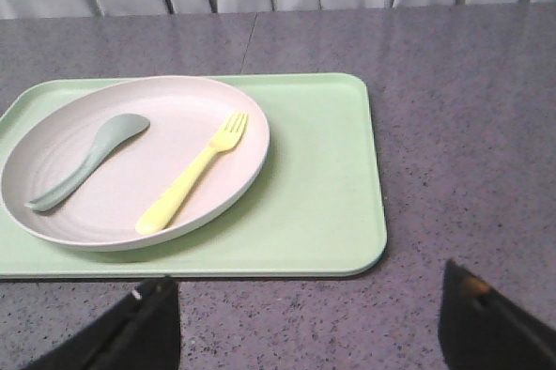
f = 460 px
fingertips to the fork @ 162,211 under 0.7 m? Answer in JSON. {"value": true}
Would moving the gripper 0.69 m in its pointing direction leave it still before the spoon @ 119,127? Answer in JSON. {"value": false}
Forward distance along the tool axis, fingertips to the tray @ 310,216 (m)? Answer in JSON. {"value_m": 0.238}
